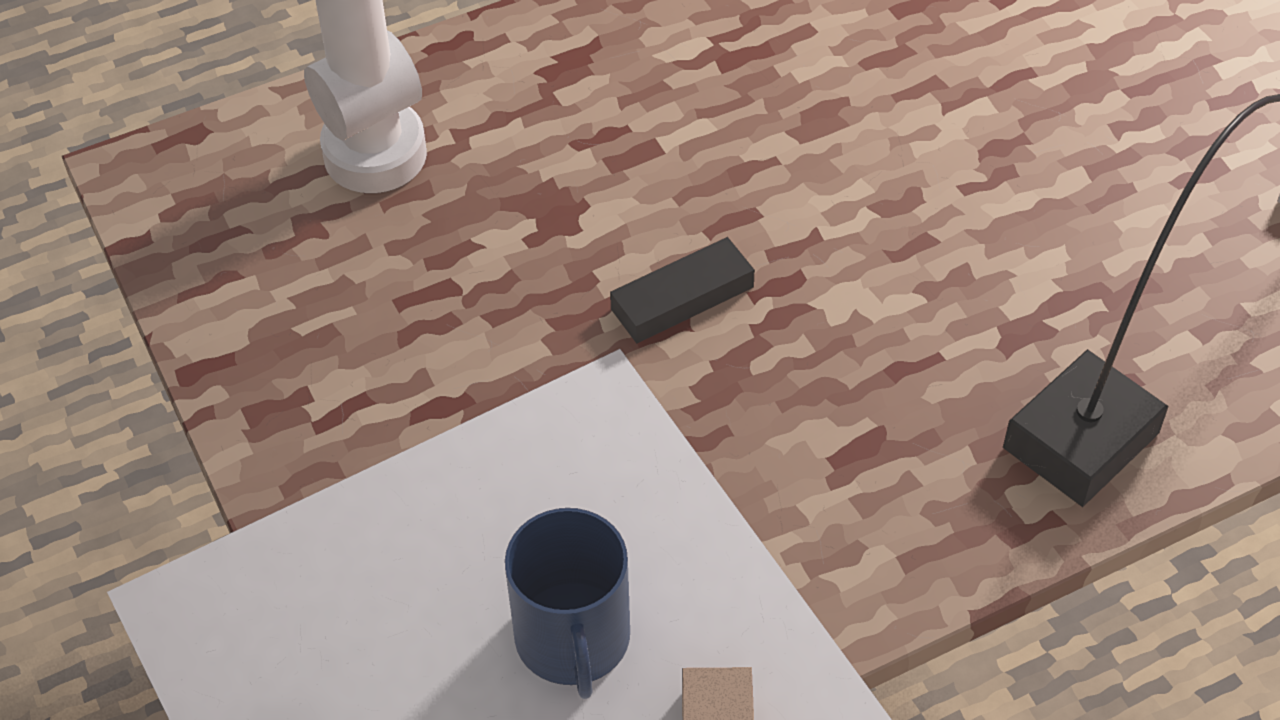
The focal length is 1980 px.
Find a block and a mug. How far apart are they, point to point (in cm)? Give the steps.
Block: pixel (682, 289), depth ≈ 171.4 cm
Mug: pixel (569, 578), depth ≈ 155.7 cm
Difference in the image plane ≈ 25.0 cm
Depth difference = 171.4 − 155.7 = 15.7 cm
Total distance = √(difference in the image plane² + depth difference²) = √(25.0² + 15.7²) = 29.5 cm
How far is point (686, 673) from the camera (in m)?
1.47
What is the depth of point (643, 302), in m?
1.71
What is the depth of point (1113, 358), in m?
1.52
